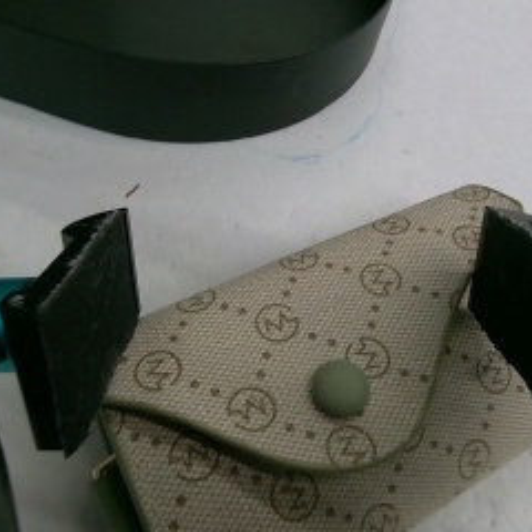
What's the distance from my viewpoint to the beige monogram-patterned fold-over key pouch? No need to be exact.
3 inches
